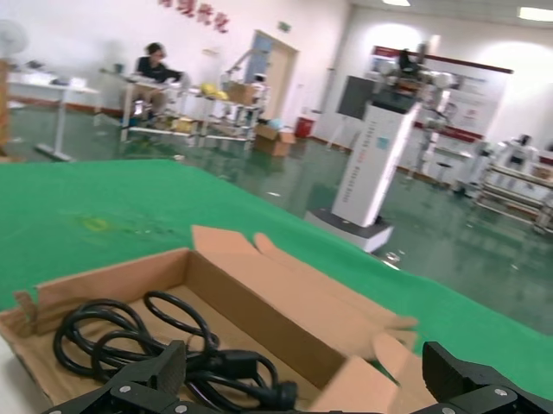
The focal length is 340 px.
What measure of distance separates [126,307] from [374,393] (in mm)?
250

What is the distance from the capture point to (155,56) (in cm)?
441.2

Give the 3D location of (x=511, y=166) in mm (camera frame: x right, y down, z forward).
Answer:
(3730, -690, 5369)

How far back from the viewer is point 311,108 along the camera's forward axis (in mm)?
6765

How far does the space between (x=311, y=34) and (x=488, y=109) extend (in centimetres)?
343.8

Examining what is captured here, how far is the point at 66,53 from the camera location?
4.007m

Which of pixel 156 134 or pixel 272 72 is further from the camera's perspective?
pixel 272 72

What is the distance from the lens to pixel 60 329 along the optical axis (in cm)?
29.9

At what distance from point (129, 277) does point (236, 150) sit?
4.904m

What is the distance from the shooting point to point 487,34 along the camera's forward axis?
5482 mm

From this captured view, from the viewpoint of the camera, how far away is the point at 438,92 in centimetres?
241.9

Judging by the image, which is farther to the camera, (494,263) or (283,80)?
(283,80)

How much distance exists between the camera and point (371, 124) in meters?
2.346

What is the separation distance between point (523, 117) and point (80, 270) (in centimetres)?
667.6

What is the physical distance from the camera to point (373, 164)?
7.820 feet

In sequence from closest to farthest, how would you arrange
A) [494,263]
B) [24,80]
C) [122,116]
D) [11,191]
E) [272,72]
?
[11,191], [24,80], [494,263], [122,116], [272,72]

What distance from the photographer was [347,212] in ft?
8.307

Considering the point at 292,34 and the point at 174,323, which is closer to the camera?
the point at 174,323

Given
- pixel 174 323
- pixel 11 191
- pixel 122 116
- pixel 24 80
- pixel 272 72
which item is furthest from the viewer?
pixel 272 72

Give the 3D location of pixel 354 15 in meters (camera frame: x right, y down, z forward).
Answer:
(1.421, -3.618, 6.249)

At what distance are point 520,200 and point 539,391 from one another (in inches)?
233.08

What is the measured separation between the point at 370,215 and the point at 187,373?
2.341m

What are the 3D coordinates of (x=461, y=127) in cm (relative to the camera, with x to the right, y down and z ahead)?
(318.5, -142.3, 583.1)
